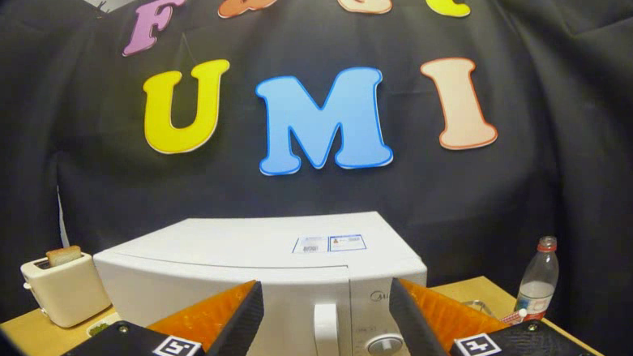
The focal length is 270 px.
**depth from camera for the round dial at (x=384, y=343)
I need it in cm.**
20.9

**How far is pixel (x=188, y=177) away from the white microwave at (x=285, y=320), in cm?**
60.0

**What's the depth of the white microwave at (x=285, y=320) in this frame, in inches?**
8.4

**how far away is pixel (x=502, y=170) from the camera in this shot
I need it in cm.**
54.0

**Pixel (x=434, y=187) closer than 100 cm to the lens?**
yes

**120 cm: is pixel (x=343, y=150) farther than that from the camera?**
no

